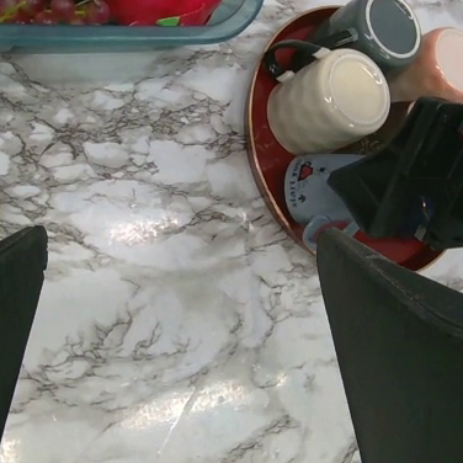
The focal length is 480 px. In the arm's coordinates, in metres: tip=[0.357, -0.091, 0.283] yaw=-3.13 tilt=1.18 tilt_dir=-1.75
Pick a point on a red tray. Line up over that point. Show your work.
Red tray: at (269, 159)
Where the gripper would land: (57, 280)
Gap right in the image ≈ 0.195 m
Gap up in the image ≈ 0.121 m
Image right, in the arm's axes = (cos(yaw), sin(yaw)) = (cos(-3.13), sin(-3.13)) = (-1.000, -0.012)
Image up, in the arm's axes = (-sin(yaw), cos(yaw)) = (0.012, -1.000)
Move = gap right * image right + gap up * image up = 0.195 * (-1.000, -0.012) + 0.121 * (0.012, -1.000) = (-0.194, -0.123) m
New position = tip + move = (0.357, -0.091) + (-0.194, -0.123) = (0.163, -0.214) m
Length of the move = sqrt((-0.194)^2 + (-0.123)^2) = 0.230 m
Already lined up (within 0.02 m)? 0.230 >= 0.02, so no
